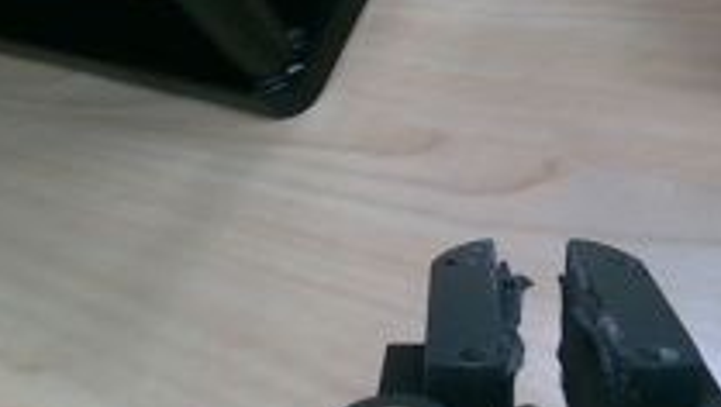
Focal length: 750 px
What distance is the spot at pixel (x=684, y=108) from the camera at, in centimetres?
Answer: 17.4 cm
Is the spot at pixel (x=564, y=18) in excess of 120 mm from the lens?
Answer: yes
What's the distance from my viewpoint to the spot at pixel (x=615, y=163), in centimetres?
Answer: 17.5 cm
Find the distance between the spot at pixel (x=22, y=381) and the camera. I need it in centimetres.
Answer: 22.0 cm
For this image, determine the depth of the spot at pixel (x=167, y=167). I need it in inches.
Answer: 9.2 in
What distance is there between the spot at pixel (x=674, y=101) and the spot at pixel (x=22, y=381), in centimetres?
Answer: 19.0 cm
